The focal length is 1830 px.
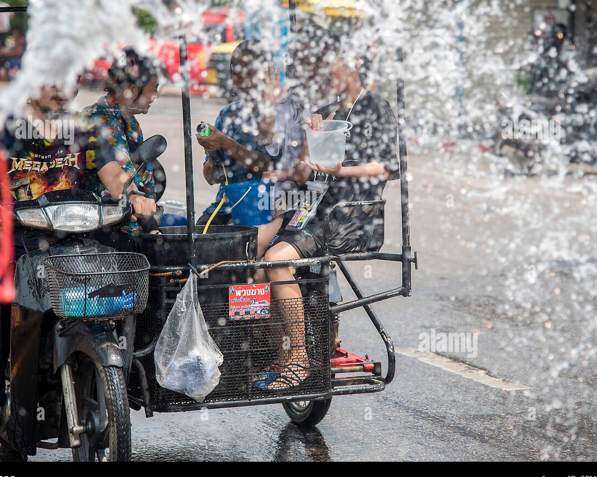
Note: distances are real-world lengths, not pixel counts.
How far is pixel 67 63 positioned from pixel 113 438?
232cm

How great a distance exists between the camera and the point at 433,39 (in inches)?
1603

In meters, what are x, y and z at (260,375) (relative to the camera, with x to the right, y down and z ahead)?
(-0.16, 0.57, 7.60)

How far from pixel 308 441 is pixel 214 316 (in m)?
1.61

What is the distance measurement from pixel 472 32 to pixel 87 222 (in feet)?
105

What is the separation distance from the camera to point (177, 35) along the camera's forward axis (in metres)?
6.19

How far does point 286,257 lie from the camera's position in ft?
26.6

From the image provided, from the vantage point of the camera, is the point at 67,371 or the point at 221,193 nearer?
the point at 67,371

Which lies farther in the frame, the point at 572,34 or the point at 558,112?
the point at 572,34

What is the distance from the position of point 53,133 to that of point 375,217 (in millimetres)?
1845

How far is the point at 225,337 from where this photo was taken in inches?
293

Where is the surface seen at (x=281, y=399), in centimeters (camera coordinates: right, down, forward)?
(-7, 67, 757)

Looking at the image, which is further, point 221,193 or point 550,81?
point 550,81

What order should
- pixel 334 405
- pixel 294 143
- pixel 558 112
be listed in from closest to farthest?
pixel 294 143, pixel 334 405, pixel 558 112

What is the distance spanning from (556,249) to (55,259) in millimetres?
11304

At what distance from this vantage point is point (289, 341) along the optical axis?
7686 mm

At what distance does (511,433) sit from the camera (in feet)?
29.1

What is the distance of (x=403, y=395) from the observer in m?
10.0

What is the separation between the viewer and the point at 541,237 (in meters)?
18.3

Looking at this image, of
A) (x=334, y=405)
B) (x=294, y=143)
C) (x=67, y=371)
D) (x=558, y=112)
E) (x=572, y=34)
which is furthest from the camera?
(x=572, y=34)

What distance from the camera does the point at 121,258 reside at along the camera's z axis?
680 centimetres

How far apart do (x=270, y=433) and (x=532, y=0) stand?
84.7ft

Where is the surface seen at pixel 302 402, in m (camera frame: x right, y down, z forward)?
(0.02, 0.83, 9.28)
